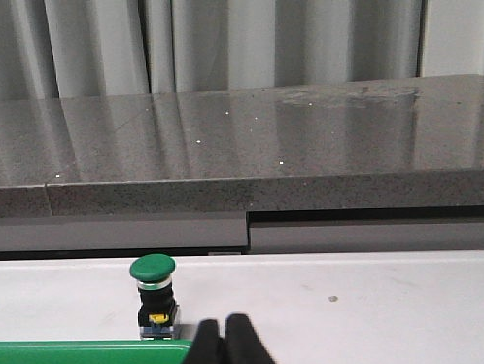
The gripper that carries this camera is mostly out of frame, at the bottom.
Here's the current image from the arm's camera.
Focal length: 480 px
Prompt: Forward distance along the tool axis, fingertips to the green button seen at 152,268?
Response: around 258 millimetres

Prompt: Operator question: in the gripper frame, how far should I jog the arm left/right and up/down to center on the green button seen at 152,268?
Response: left 61 millimetres / down 103 millimetres

